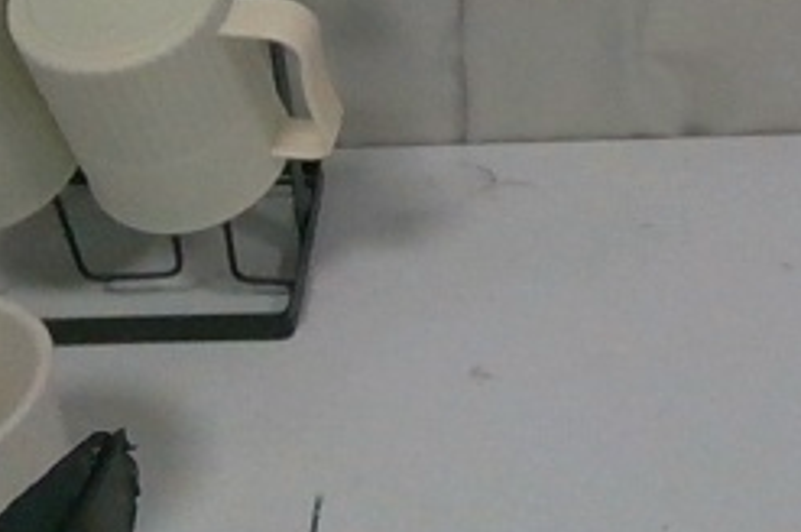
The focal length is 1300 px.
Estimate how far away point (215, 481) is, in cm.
45.4
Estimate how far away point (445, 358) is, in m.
0.510
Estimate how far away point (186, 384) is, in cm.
49.9
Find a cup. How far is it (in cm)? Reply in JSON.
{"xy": [137, 37], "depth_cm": 42.2}
